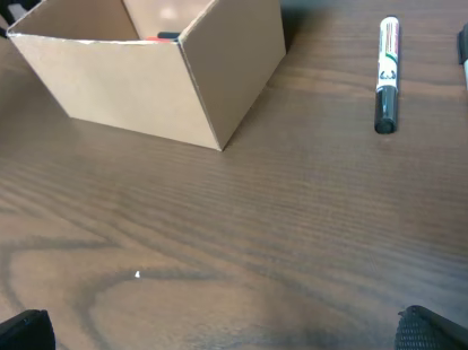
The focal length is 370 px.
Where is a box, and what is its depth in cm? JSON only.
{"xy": [172, 89], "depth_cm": 26.0}
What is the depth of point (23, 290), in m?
0.268
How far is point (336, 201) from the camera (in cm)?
24.3
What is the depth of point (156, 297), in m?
0.236
